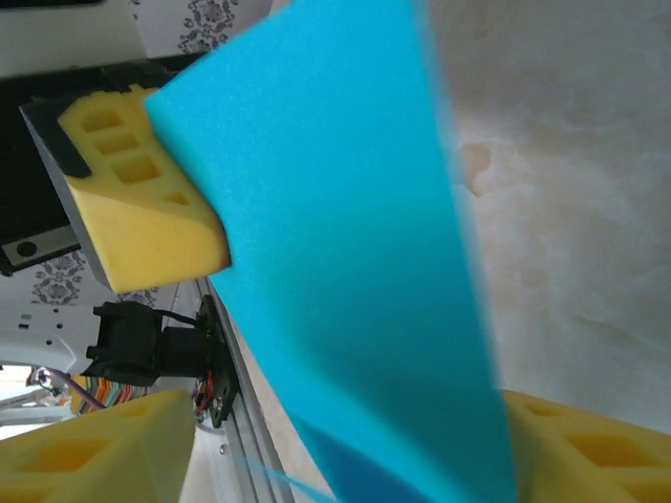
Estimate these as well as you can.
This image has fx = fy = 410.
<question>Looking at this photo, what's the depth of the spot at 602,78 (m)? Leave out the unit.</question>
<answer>0.172</answer>
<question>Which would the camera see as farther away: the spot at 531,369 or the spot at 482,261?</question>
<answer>spot at 482,261</answer>
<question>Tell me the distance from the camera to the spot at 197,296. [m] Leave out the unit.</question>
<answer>0.658</answer>
